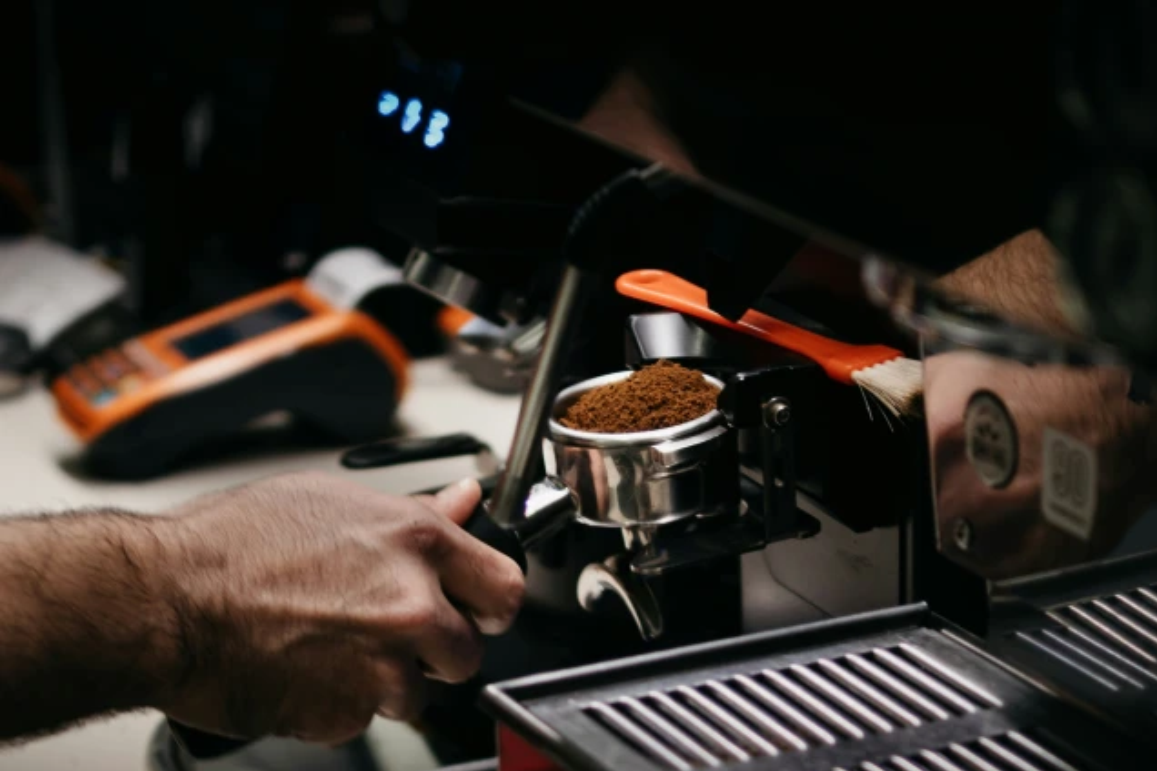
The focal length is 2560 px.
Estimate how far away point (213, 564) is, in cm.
86.8
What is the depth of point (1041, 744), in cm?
79.2
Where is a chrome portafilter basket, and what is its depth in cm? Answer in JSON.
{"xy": [639, 490], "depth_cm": 85.9}
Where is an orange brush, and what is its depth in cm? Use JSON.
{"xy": [779, 333], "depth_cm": 88.6}
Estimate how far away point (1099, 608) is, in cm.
77.6
